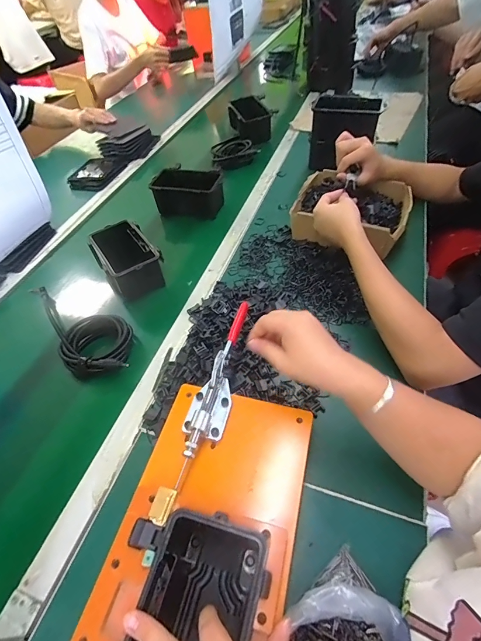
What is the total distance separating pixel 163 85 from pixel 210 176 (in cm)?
114.2

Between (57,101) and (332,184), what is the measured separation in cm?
161.8

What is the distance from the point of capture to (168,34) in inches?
81.36

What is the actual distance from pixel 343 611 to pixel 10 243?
47.4 centimetres

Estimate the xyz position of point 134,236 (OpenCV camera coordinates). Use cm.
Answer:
(-22.4, -17.7, 69.5)

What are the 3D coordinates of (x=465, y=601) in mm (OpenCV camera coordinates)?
(172, 216, 244)

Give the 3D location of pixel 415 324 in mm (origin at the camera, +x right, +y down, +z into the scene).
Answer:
(256, 6, 478)

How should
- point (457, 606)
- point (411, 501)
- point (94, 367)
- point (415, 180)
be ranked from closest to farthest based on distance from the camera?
point (457, 606)
point (411, 501)
point (94, 367)
point (415, 180)

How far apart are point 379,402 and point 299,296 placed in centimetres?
31.3

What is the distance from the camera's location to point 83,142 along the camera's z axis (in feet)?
4.152

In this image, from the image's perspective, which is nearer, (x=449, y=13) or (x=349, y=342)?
(x=349, y=342)

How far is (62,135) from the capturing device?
1.262 m

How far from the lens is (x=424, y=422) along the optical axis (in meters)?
0.378

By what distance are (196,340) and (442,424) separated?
373 mm

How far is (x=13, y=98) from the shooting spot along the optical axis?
45.74 inches

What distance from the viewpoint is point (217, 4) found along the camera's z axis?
53.7 cm

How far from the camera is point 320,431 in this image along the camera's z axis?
0.481 metres

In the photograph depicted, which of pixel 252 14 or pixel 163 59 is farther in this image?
pixel 163 59

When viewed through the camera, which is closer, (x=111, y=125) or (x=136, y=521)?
(x=136, y=521)

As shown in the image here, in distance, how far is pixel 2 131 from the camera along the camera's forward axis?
26.1 cm

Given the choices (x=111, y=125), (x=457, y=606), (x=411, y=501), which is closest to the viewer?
(x=457, y=606)

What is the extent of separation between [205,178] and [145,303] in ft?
1.222

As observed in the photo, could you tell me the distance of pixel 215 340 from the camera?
0.564 metres
